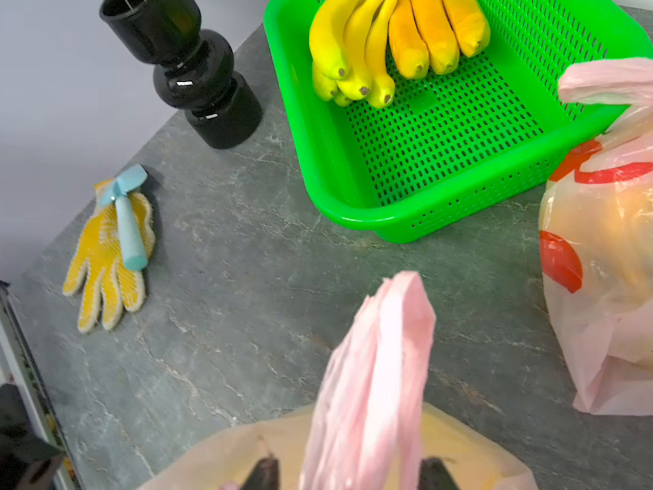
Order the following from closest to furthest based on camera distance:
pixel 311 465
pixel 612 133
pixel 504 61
1. pixel 311 465
2. pixel 612 133
3. pixel 504 61

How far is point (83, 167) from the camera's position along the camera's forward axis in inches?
23.54

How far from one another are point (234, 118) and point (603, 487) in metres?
0.501

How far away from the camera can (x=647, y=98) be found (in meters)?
0.221

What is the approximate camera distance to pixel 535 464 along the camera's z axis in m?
0.258

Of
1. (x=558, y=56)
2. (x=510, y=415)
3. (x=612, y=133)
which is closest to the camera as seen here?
(x=612, y=133)

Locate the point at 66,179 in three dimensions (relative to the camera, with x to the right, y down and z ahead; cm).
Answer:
(-37.2, -8.7, 59.0)

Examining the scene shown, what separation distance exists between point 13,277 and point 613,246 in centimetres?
74.1

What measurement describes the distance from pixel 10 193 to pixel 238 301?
38.1cm

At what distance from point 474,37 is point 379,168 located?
0.471 ft

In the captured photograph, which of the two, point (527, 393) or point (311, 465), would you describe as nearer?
point (311, 465)

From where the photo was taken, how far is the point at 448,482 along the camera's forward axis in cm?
7.7

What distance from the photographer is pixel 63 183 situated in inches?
23.28

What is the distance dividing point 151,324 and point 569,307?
411 mm

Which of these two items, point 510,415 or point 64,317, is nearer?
point 510,415

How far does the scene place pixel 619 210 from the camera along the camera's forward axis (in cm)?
23.0

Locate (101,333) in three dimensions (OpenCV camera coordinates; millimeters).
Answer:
(-263, 98, 474)

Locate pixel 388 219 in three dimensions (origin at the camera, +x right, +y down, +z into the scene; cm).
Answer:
(4.6, -1.6, 28.1)

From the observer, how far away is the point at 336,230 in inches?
16.23

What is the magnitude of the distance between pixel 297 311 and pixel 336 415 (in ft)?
0.952

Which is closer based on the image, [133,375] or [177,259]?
[133,375]

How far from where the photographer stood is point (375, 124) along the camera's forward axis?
454 millimetres

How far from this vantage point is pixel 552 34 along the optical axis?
0.343 meters
